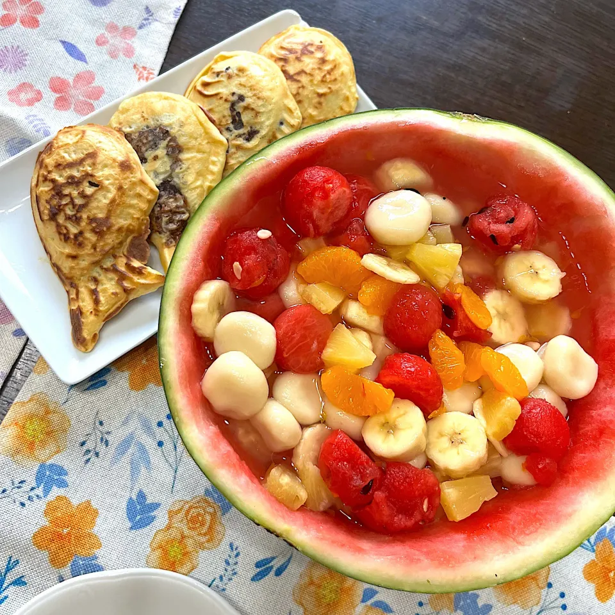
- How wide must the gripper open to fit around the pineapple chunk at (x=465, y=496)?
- About 0.6 in.
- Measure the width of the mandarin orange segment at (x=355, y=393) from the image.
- About 0.6 in.
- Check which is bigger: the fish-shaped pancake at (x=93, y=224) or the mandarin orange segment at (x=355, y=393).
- The fish-shaped pancake.
